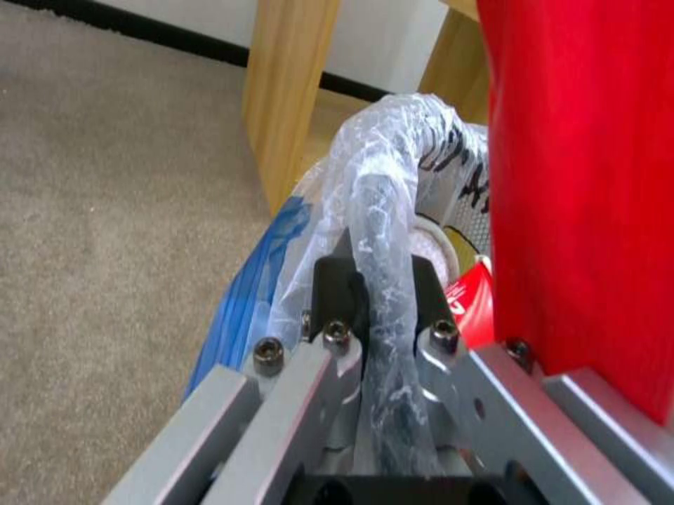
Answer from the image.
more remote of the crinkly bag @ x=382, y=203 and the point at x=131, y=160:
point at x=131, y=160
